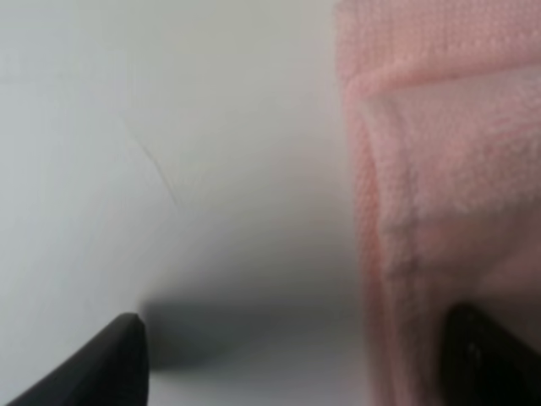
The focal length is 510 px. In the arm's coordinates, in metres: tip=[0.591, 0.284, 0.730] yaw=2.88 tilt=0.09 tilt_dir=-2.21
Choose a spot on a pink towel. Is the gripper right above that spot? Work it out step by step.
Pink towel: at (440, 75)
Spot straight below the gripper: (289, 331)
Error right in the image ≈ 0.031 m
Error up in the image ≈ 0.060 m
Image right, in the arm's axes = (cos(yaw), sin(yaw)) = (cos(2.88), sin(2.88)) = (-0.966, 0.259)
Image up, in the arm's axes = (-sin(yaw), cos(yaw)) = (-0.259, -0.966)
Move = error right * image right + error up * image up = 0.031 * (-0.966, 0.259) + 0.060 * (-0.259, -0.966) = (-0.045, -0.050) m
New position = tip + move = (0.591, 0.284) + (-0.045, -0.050) = (0.546, 0.234) m
Length of the move = sqrt((-0.045)^2 + (-0.050)^2) = 0.067 m
Lined up (within 0.02 m)? 0.067 >= 0.02, so no
